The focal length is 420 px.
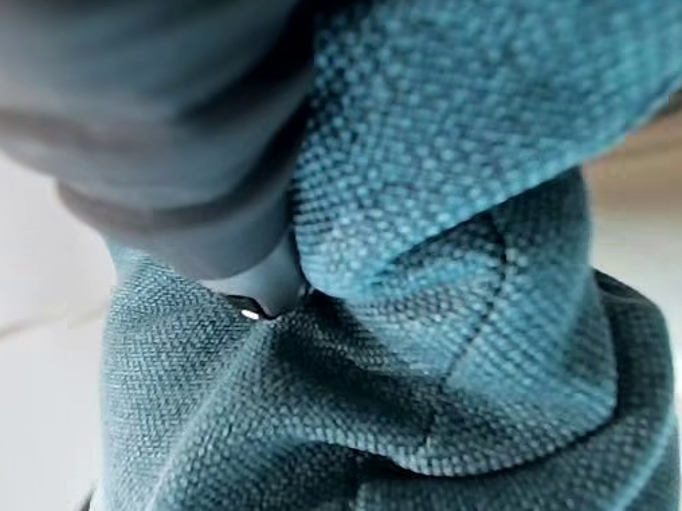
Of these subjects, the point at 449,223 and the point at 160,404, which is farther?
the point at 160,404

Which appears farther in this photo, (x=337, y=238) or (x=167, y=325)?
(x=167, y=325)

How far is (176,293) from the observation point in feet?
0.31

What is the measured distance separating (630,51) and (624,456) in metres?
0.06

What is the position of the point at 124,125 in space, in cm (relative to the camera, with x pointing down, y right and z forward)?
(-1.6, -2.7, 5.1)

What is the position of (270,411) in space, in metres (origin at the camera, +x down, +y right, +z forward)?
(0.026, -0.012, 0.070)

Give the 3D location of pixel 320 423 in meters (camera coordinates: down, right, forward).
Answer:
(0.028, -0.003, 0.069)

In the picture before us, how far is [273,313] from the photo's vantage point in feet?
0.26

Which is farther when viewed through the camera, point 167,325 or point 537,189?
point 167,325

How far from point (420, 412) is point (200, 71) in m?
0.06

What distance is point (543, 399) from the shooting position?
0.07 metres

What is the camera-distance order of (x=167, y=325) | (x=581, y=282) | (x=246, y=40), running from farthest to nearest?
(x=167, y=325) > (x=581, y=282) > (x=246, y=40)

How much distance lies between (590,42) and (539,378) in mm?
47

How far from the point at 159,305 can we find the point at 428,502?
0.07 meters

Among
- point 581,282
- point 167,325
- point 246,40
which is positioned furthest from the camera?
point 167,325

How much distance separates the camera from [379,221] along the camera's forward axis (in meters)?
0.06

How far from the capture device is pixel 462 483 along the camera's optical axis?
0.07 m

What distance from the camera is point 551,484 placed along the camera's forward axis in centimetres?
6.9

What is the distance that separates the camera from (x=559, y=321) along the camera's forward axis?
2.69 inches

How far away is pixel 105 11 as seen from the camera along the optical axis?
0.140 feet

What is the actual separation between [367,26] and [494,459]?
0.07 meters

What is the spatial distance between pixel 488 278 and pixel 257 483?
0.165 ft

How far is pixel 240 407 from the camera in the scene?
0.07 metres
